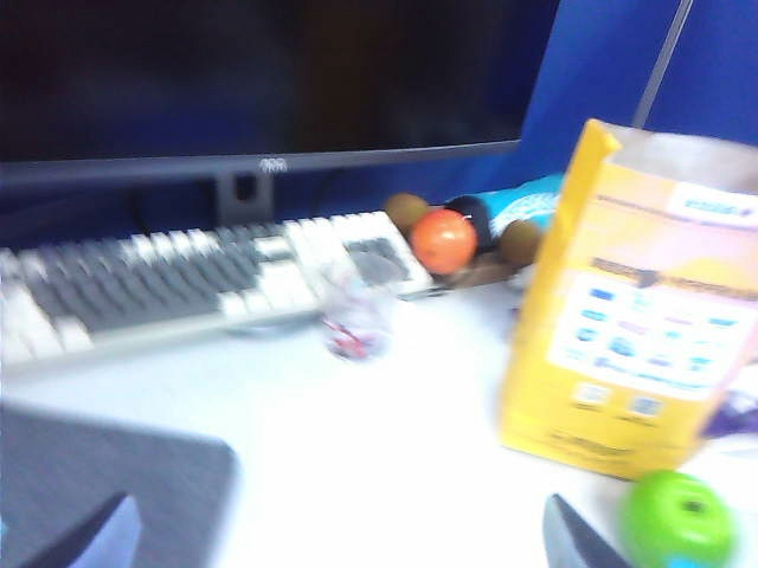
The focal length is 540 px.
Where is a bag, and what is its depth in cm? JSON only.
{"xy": [628, 321], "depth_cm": 38.2}
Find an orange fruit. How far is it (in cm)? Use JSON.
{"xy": [443, 239], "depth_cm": 63.7}
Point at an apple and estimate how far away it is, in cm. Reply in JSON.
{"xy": [676, 520], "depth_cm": 37.7}
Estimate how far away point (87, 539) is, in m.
0.080
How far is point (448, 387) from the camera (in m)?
0.546
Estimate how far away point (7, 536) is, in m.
0.350
